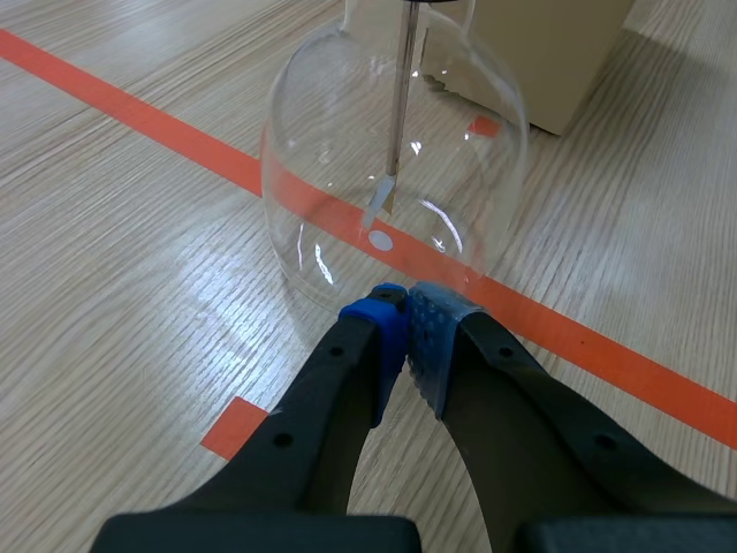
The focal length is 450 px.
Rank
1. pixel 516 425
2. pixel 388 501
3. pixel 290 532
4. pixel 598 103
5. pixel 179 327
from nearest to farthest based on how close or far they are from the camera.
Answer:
pixel 290 532 → pixel 516 425 → pixel 388 501 → pixel 179 327 → pixel 598 103

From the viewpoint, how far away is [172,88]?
10.18 inches

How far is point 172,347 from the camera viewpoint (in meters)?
0.17

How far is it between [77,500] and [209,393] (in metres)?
0.05

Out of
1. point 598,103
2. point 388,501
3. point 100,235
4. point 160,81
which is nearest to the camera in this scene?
point 388,501

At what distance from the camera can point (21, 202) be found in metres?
0.20

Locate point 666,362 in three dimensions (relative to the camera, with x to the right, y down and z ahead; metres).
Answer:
(0.121, 0.031, 0.184)

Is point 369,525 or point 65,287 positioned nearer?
point 369,525

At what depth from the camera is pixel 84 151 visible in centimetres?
22.4

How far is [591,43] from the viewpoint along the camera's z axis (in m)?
0.22

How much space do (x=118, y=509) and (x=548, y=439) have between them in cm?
13.4

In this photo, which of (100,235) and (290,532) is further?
(100,235)

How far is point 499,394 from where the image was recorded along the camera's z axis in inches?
3.37

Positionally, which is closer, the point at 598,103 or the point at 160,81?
the point at 160,81

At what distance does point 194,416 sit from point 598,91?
30.8 centimetres

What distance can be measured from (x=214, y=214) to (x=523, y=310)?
0.473 ft

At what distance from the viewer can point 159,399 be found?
158mm

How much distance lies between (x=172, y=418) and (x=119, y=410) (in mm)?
19

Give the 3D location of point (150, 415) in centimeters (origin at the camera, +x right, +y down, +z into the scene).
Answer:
(-7.7, 4.5, 15.5)

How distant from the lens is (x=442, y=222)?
215 millimetres

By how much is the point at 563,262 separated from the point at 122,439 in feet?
0.64

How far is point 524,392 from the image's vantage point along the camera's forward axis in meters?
0.08

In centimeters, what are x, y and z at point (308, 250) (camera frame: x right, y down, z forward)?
(-2.8, -1.5, 19.8)
